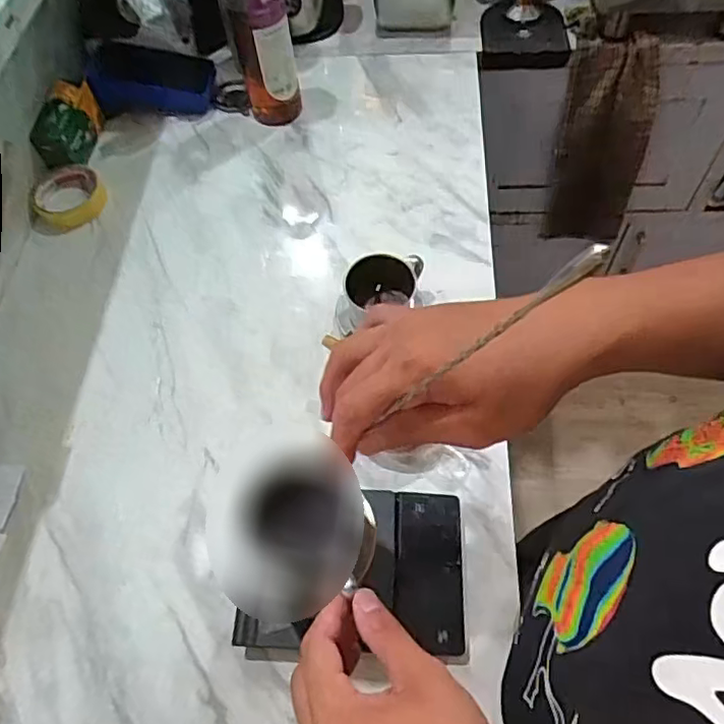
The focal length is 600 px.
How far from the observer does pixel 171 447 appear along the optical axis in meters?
0.59

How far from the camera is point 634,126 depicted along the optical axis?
3.129 ft

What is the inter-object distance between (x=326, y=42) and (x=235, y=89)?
0.545 feet

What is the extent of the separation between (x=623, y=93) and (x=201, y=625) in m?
0.90

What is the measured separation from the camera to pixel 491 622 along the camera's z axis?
0.49 metres

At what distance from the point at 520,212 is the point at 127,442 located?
2.776 ft

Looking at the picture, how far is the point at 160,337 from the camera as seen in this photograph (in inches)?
26.02

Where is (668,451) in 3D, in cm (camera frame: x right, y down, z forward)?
(16.5, 4.8, 32.4)

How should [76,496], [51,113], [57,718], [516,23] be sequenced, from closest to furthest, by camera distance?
[57,718] < [76,496] < [51,113] < [516,23]

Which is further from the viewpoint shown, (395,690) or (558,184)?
(558,184)

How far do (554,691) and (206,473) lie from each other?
0.37 m

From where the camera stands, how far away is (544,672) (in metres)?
0.31

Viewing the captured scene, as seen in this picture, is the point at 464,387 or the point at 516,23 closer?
the point at 464,387

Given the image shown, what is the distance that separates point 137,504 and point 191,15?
738 millimetres

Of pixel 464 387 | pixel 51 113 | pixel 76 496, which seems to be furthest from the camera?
pixel 51 113

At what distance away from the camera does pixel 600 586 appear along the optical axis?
11.47 inches

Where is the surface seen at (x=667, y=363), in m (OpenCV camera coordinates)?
(0.162, 0.001, 0.320)

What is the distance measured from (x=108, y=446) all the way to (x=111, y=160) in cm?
42.9

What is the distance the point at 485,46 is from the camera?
87.4 cm

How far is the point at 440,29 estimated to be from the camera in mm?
917

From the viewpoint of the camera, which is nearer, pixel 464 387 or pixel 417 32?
pixel 464 387

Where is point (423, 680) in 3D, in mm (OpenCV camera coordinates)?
(32, 163, 309)

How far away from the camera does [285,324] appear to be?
0.66 m
